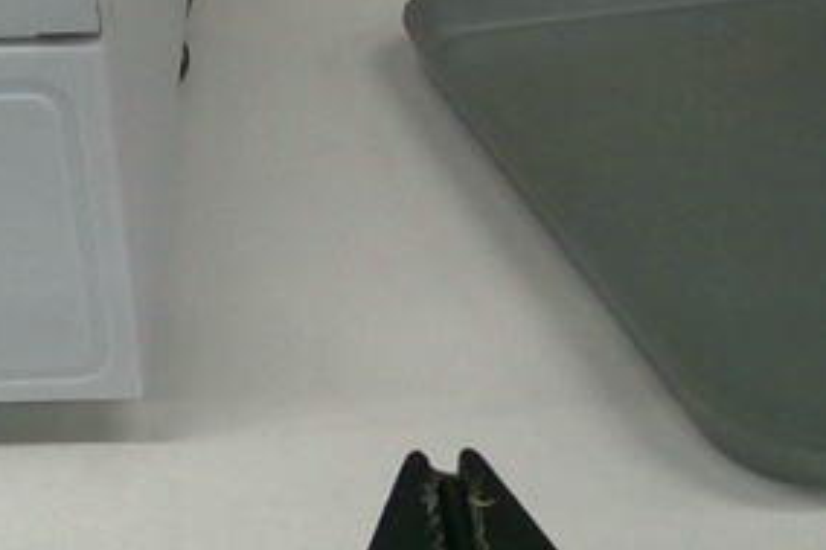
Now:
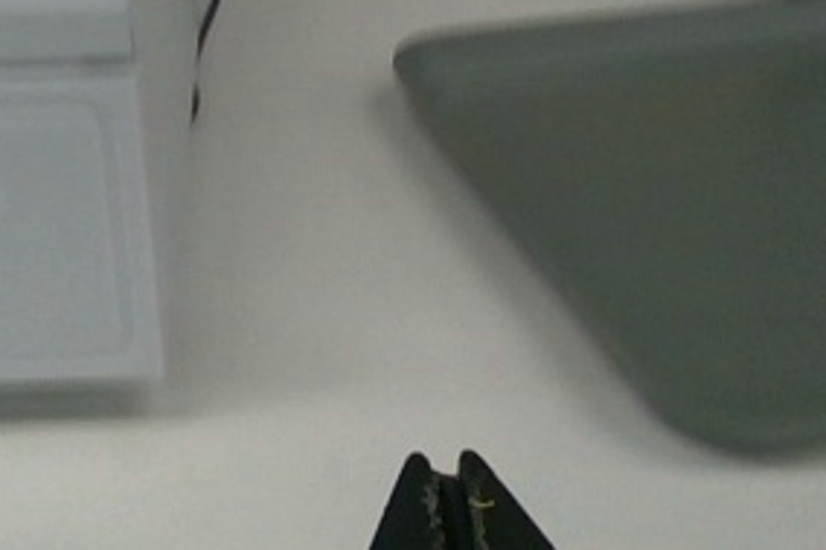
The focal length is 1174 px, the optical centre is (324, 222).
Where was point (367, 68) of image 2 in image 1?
[375, 22]
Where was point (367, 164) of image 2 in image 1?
[376, 132]
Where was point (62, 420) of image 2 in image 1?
[28, 440]
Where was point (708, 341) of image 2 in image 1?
[763, 348]
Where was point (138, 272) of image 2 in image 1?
[111, 278]
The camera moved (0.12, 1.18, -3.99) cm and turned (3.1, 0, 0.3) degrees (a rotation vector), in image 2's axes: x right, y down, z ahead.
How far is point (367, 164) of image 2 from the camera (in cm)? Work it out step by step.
In image 1: (376, 132)
Lens distortion: small
Without the rotation = (376, 132) rotated by (-3.1, 0, -0.3) degrees = (376, 195)
Shift in y = 195 - 164 = 31 px
Pixels from centre = 195 - 222 = -27 px
Depth = (focal length · move down - pixels from centre · move ahead) / shift = (1174 · 1.18 - (-27) · (-3.99)) / 31 = (1385.32 - 107.73) / 31 = 1277.59 / 31 = 41.2 cm
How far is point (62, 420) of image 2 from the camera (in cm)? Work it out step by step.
In image 1: (28, 440)
Lens distortion: small
Without the rotation = (28, 440) rotated by (-3.1, 0, -0.3) degrees = (26, 508)
Shift in y = 508 - 420 = 88 px
Pixels from centre = 508 - 222 = 286 px
Depth = (focal length · move down - pixels from centre · move ahead) / shift = (1174 · 1.18 - 286 · (-3.99)) / 88 = (1385.32 - (-1141.14)) / 88 = 2526.46 / 88 = 28.7 cm
